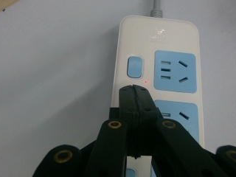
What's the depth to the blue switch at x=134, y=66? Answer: 13 centimetres.
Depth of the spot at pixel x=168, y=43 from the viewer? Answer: 13 centimetres.
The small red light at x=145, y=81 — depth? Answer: 12 centimetres.
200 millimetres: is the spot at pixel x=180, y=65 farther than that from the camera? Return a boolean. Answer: False
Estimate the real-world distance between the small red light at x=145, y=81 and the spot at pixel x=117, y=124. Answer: 6 centimetres.
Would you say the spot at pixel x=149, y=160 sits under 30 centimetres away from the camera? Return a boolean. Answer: True
